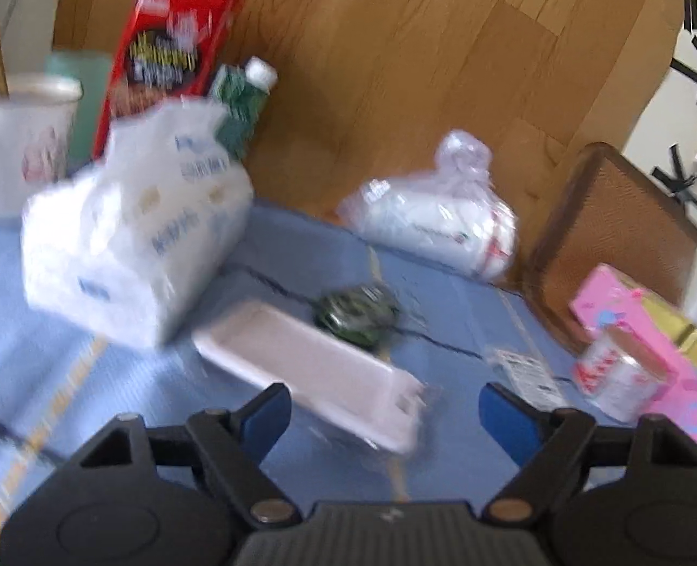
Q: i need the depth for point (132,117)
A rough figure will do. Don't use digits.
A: twenty-eight centimetres
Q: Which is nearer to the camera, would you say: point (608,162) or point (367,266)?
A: point (367,266)
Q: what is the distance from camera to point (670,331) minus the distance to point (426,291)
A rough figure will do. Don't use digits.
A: fifteen centimetres
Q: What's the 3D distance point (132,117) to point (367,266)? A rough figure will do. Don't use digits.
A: twenty-four centimetres
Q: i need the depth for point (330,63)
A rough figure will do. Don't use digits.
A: thirty-nine centimetres
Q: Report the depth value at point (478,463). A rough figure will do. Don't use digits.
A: nineteen centimetres
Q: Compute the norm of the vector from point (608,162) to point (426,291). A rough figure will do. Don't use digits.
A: thirty-two centimetres
